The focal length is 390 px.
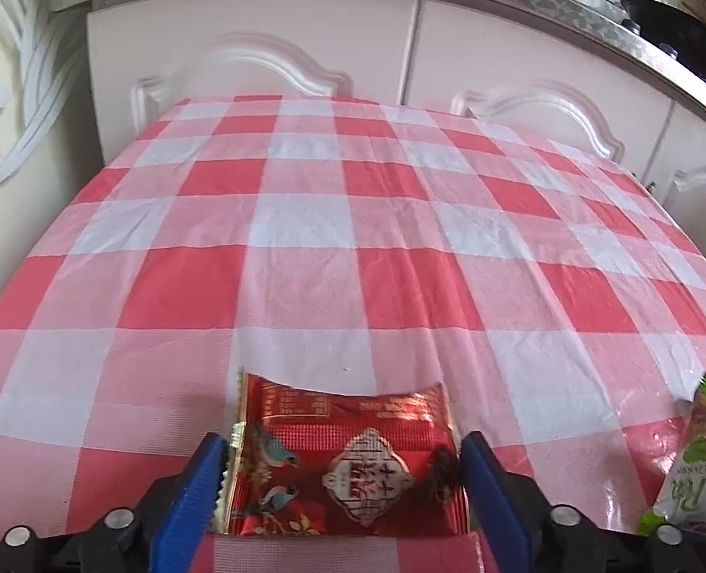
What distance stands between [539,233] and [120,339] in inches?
10.09

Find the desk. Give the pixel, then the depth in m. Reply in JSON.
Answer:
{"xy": [345, 224], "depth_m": 0.220}

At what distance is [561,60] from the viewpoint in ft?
1.27

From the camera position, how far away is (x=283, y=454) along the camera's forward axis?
0.10 m

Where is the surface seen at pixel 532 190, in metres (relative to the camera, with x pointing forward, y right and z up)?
(0.300, 0.152, 0.085)

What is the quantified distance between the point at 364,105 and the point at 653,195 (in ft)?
1.66

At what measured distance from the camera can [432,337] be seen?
0.536ft

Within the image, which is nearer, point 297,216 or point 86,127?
point 297,216

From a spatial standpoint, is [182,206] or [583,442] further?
[182,206]

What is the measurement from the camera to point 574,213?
0.934 ft

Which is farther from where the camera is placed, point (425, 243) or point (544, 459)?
point (425, 243)

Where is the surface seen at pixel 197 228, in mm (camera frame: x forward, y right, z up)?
(205, -87, 34)

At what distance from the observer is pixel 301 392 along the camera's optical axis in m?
0.11

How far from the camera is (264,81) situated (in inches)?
16.26

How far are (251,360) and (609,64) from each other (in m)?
0.56

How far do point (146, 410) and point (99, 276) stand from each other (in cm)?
9.0

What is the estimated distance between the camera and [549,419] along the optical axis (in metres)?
0.14

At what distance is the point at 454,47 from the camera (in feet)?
1.28
